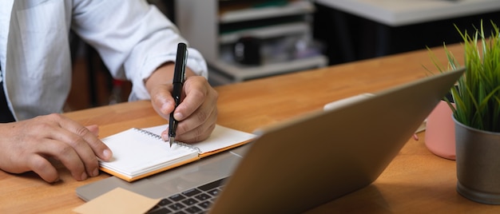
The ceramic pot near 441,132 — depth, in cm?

I'd estimate 125 centimetres.

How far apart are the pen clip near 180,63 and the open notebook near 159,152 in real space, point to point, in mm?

151 millimetres or so.

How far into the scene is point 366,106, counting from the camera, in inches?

39 inches from the camera.

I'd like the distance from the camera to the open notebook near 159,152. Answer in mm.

Close to 1230 millimetres.

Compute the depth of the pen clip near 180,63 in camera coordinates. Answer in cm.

Depth: 133 centimetres.

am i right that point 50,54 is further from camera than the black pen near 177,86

Yes.

